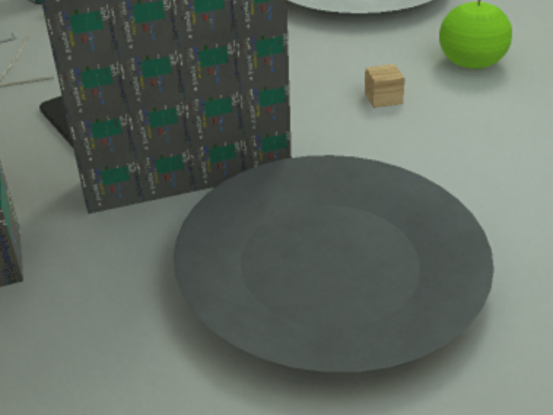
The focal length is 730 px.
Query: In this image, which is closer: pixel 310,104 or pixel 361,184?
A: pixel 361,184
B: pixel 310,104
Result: A: pixel 361,184
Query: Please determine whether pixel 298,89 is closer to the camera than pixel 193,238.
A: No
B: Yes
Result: A: No
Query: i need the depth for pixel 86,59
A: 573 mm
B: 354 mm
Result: A: 573 mm
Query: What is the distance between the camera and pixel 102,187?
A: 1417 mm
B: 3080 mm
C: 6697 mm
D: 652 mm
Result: D: 652 mm
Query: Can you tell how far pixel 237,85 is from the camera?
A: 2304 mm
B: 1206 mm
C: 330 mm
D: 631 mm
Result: D: 631 mm
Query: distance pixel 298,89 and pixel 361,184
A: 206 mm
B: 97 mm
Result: A: 206 mm
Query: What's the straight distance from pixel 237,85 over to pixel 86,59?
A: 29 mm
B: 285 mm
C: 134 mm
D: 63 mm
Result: C: 134 mm
